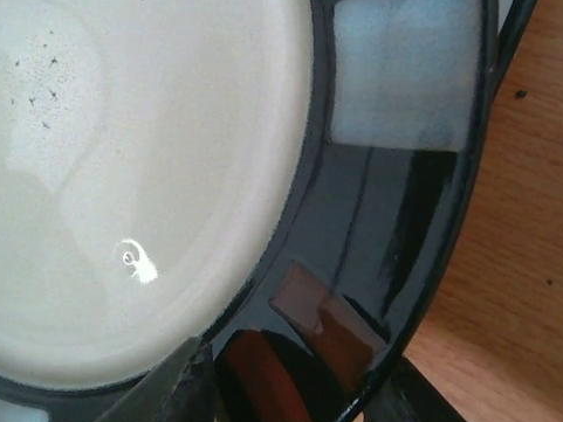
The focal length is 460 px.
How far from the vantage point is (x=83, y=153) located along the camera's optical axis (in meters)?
0.133

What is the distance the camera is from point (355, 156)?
0.094 m

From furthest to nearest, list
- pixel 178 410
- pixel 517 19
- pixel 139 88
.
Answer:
pixel 139 88
pixel 517 19
pixel 178 410

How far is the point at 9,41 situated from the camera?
0.470 feet

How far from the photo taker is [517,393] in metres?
0.103

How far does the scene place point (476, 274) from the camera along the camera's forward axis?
10.8 centimetres

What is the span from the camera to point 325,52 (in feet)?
0.329

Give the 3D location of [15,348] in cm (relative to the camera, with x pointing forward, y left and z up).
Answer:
(13.4, 7.8, -4.0)

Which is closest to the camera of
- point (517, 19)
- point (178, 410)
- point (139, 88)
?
point (178, 410)

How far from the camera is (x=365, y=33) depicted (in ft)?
0.311

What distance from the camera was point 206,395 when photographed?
0.092 m

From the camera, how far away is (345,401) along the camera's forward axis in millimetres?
89

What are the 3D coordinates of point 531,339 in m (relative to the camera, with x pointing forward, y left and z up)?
(0.102, -0.056, -0.029)

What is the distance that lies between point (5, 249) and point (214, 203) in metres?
0.076

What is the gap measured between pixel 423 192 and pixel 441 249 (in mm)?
11

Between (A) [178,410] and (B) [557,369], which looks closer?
(A) [178,410]

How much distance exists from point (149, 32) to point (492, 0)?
0.085 meters

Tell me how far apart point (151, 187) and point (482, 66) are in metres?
0.085

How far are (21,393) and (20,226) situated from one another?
4.9 cm

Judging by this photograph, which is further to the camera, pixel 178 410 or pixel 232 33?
pixel 232 33

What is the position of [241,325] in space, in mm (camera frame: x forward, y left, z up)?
(102, 9, -25)
